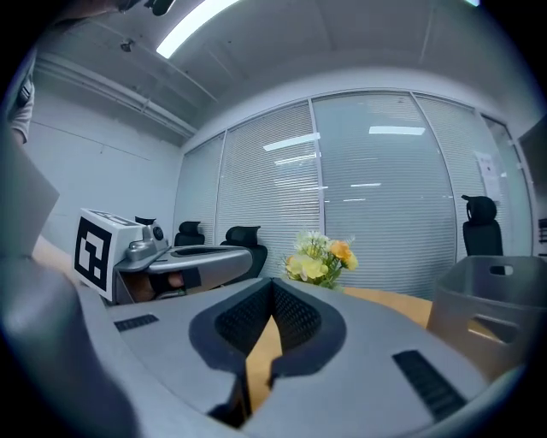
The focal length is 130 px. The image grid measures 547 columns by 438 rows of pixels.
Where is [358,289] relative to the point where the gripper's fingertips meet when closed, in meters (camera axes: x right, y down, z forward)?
(0.468, 0.360, 0.482)

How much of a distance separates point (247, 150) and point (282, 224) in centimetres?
87.0

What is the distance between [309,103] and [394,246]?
142.7cm

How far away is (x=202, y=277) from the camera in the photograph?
0.093 meters

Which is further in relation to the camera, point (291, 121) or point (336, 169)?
point (291, 121)

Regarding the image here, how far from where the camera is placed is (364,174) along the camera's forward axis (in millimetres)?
792

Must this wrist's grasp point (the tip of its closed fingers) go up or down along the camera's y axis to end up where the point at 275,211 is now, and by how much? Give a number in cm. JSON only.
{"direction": "up", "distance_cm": 8.5}

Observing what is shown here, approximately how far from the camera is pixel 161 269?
0.078 m

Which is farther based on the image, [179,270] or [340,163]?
[340,163]

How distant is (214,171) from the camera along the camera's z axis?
1.429 metres

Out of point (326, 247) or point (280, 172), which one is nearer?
point (326, 247)

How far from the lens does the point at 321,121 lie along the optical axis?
964mm

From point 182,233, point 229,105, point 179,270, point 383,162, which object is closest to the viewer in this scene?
point 179,270

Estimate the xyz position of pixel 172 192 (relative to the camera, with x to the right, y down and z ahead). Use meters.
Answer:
(-1.744, -0.397, 1.805)

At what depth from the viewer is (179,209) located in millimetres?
1697

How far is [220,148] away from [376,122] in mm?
1702

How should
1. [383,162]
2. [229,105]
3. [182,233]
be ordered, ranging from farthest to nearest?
1. [229,105]
2. [182,233]
3. [383,162]

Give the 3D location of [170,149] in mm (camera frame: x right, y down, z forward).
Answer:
(-1938, -1220, 1816)

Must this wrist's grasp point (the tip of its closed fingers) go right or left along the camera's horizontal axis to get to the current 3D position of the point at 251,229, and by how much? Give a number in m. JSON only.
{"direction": "left", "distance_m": 0.175}

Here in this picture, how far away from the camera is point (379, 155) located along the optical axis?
752 millimetres

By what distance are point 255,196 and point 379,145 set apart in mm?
1110

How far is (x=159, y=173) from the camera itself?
1.647m

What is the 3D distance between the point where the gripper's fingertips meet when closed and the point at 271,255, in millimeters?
939

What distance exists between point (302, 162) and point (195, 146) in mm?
1824

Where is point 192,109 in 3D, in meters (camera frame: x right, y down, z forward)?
(-1.658, -2.106, 1.860)

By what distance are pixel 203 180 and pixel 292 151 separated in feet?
3.854

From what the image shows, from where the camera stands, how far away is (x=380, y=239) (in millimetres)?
706
